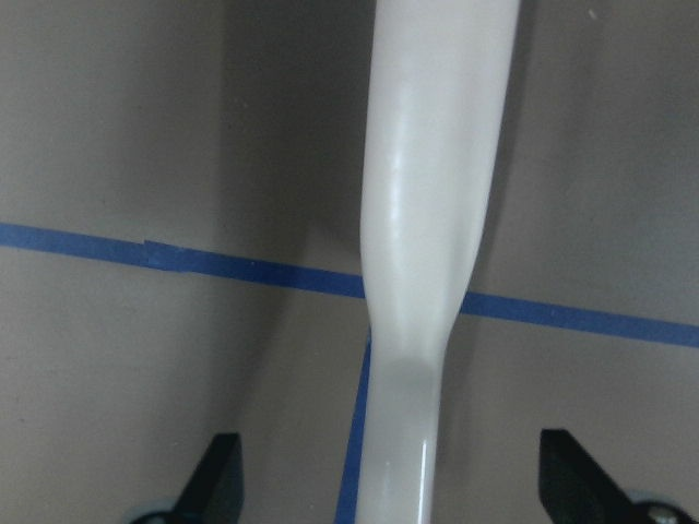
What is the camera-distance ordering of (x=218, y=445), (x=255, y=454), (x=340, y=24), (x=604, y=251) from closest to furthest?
(x=218, y=445)
(x=340, y=24)
(x=604, y=251)
(x=255, y=454)

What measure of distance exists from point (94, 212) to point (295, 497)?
157 mm

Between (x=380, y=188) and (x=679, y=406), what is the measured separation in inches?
7.29

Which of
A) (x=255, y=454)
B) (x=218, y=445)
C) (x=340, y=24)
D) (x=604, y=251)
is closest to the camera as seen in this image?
(x=218, y=445)

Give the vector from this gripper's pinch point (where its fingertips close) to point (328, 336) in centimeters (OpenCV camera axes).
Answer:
(-2.3, -2.6, 5.9)

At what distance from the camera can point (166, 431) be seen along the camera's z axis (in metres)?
0.229

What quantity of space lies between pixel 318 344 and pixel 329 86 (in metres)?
0.106

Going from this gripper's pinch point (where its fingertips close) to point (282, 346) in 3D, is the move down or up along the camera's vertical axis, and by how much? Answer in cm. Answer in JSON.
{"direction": "up", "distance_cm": 2.2}

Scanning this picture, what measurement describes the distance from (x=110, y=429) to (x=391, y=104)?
0.193m

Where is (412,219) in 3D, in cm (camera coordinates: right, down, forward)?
(1.6, -1.1, 14.6)

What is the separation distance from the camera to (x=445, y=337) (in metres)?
0.157

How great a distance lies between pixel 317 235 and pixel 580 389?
0.448ft

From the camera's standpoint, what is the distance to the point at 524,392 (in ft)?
0.742

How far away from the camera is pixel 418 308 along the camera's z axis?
15.1 cm

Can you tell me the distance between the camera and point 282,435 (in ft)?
0.755

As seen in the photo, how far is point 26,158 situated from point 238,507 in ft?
0.517

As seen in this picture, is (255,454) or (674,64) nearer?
(674,64)

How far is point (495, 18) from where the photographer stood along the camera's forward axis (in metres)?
0.135

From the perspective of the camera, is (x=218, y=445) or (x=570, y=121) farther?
(x=570, y=121)

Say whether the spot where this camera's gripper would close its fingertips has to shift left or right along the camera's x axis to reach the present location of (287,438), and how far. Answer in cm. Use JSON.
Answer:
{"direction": "left", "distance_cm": 4.2}

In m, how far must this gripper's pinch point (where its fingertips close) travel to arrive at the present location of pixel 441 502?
0.104

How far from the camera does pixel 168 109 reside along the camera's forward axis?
0.194 metres

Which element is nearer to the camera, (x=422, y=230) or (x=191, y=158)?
(x=422, y=230)

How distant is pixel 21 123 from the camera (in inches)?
7.70

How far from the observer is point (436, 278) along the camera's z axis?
0.150m

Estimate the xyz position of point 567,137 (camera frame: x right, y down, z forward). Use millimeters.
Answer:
(83, -48, 198)

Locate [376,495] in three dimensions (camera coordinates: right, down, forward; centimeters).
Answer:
(0.6, 7.6, 16.2)
